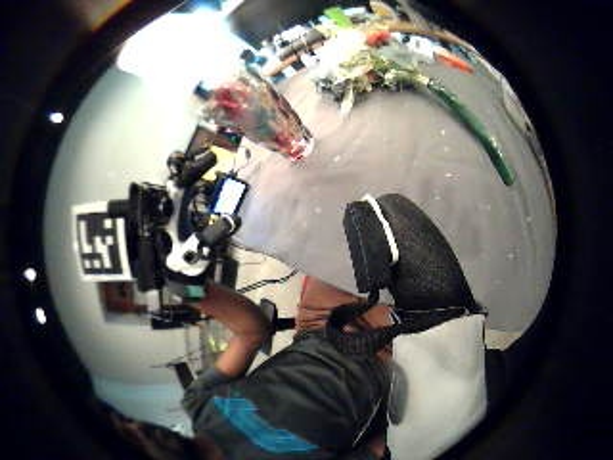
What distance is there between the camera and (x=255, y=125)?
16.8 cm
